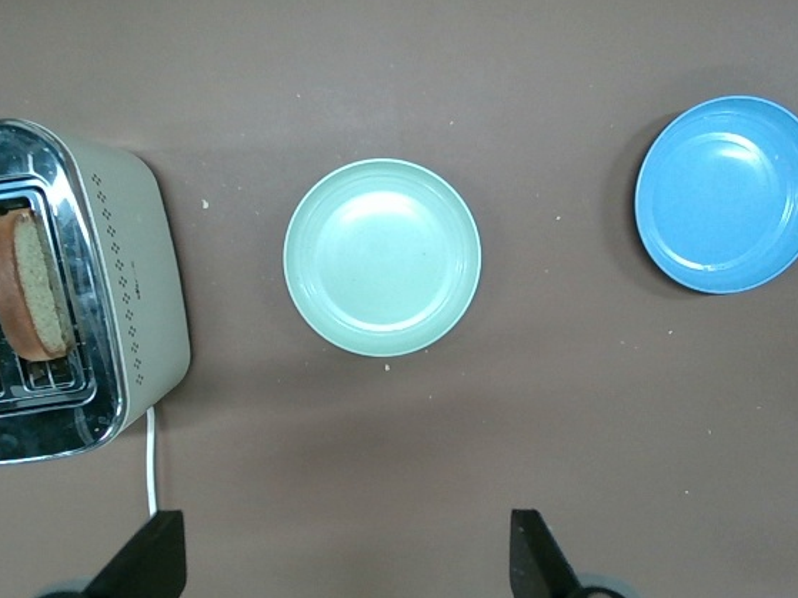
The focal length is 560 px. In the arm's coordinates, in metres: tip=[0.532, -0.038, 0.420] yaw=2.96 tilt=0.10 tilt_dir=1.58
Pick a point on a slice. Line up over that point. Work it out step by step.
Slice: pixel (23, 274)
Where the gripper would land: (367, 299)
Error right in the picture ≈ -0.218 m
Error up in the picture ≈ 0.054 m
Picture right, in the arm's axes = (cos(yaw), sin(yaw)) = (cos(2.96), sin(2.96)) = (-0.984, 0.181)
Picture up, in the arm's axes = (-sin(yaw), cos(yaw)) = (-0.181, -0.984)
Move = error right × picture right + error up × picture up = -0.218 × (-0.984, 0.181) + 0.054 × (-0.181, -0.984) = (0.205, -0.093) m
Goal = tip + move = (0.532, -0.038) + (0.205, -0.093) = (0.737, -0.131) m
Distance to move = √(0.205² + (-0.093)²) = 0.225 m
Lined up before moving (within 0.02 m)? 0.225 ≥ 0.02, so no
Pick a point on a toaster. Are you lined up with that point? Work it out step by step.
Toaster: pixel (13, 413)
Where the gripper would land: (367, 299)
Error right in the picture ≈ -0.261 m
Error up in the picture ≈ -0.052 m
Picture right, in the arm's axes = (cos(yaw), sin(yaw)) = (cos(2.96), sin(2.96)) = (-0.984, 0.181)
Picture up, in the arm's axes = (-sin(yaw), cos(yaw)) = (-0.181, -0.984)
Move = error right × picture right + error up × picture up = -0.261 × (-0.984, 0.181) + (-0.052) × (-0.181, -0.984) = (0.266, 0.004) m
Goal = tip + move = (0.532, -0.038) + (0.266, 0.004) = (0.798, -0.034) m
Distance to move = √(0.266² + 0.004²) = 0.266 m
Lined up (within 0.02 m)? 0.266 ≥ 0.02, so no
